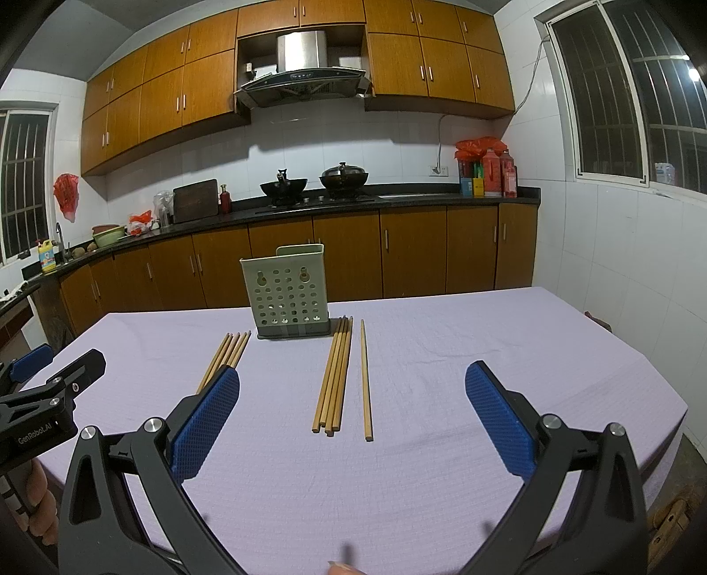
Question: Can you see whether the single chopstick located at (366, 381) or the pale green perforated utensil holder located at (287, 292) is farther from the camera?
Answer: That would be the pale green perforated utensil holder.

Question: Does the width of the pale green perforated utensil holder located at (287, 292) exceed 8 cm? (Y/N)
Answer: Y

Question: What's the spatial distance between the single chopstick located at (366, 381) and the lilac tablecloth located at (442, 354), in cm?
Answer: Close to 12.8 cm.

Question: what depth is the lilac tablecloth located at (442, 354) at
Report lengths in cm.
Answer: Depth: 39.3 cm.

